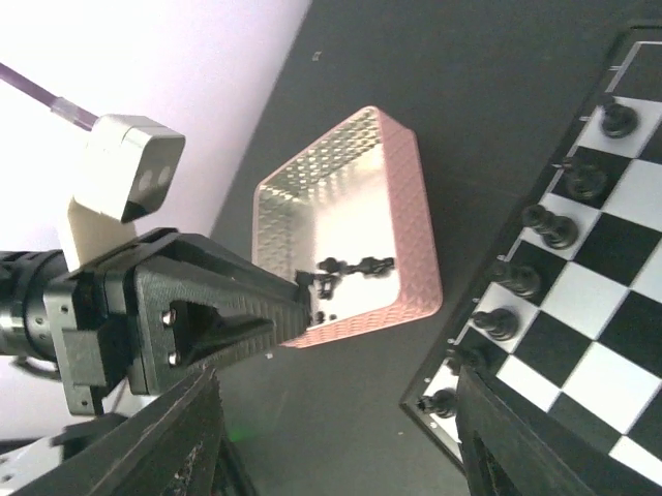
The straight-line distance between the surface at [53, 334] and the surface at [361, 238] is 0.25 metres.
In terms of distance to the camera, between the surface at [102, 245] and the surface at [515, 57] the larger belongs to the surface at [515, 57].
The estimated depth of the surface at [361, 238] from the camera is 0.37 metres.
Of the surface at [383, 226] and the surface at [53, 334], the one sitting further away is the surface at [383, 226].
